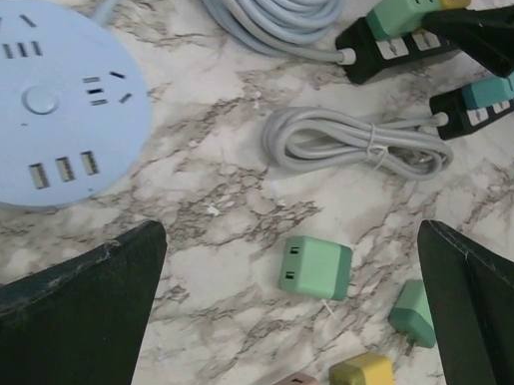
### To centre the round blue socket hub by trimming the frame, which side should I trim, left or right?
right

### Splitting the image down the middle, would the right piece hold more or less of the round blue socket hub than the left piece?
less

